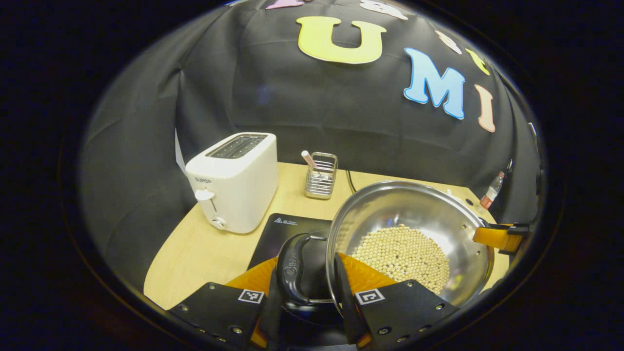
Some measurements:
<question>The surface at (x=349, y=247) — depth, in centimetres? Tell me briefly.</question>
<answer>Estimated at 19cm.</answer>
<question>How far is the surface at (x=349, y=247) to the surface at (x=279, y=192), in centimetres? Tell me briefly.</question>
<answer>Roughly 31cm in a straight line.</answer>
<question>What's the depth of the surface at (x=279, y=192) in this frame, in centimetres? Tell me briefly.</question>
<answer>It's about 45cm away.</answer>
<question>Guess how far the surface at (x=431, y=173) is from the lens. Give it in centimetres. Tell me briefly.</question>
<answer>Maybe 61cm.</answer>
